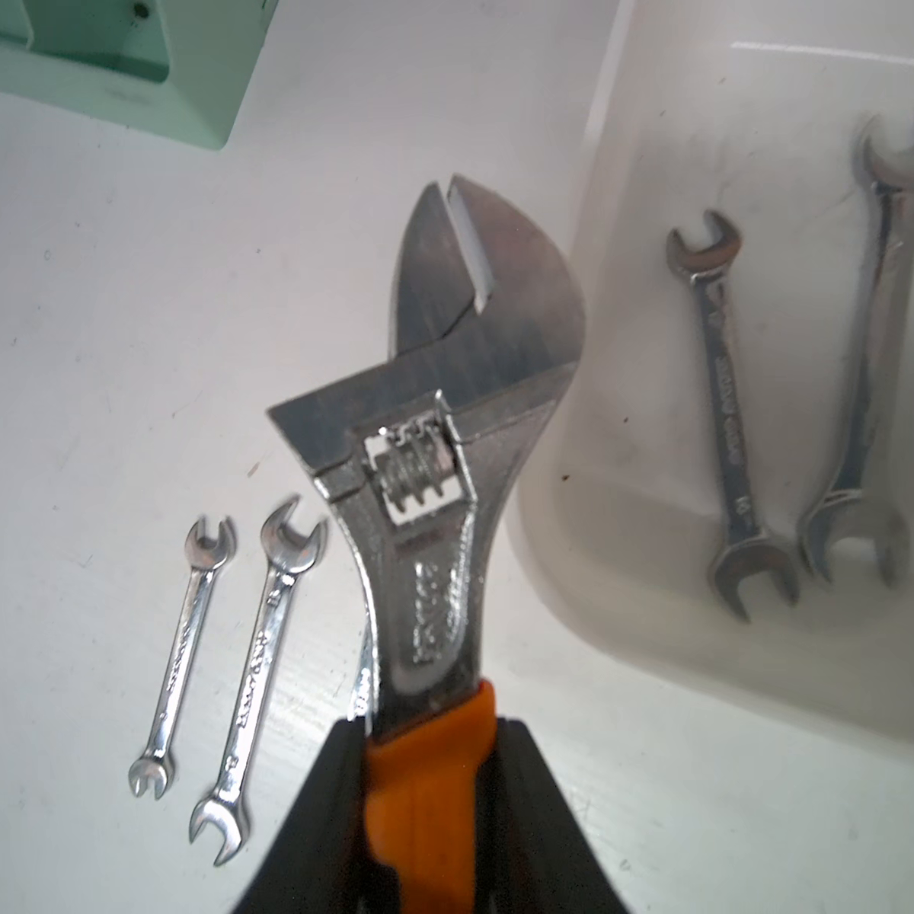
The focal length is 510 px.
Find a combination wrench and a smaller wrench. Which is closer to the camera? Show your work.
Combination wrench: at (856, 509), depth ≈ 19.0 cm
Smaller wrench: at (292, 550), depth ≈ 23.3 cm
Depths: 19.0 < 23.3
Closer: combination wrench
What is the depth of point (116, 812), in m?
0.240
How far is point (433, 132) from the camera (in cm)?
24.1
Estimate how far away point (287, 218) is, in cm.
25.2
